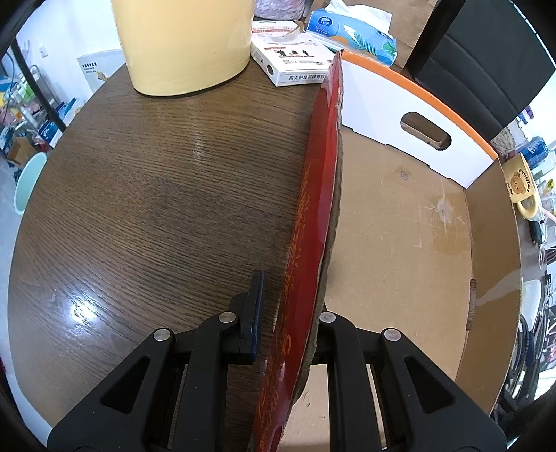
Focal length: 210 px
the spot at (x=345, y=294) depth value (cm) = 13.4
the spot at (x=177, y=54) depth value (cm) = 12.3
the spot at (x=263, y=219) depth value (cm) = 14.2
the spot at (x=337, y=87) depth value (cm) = 9.6
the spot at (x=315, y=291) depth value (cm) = 6.6
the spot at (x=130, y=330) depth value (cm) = 10.4
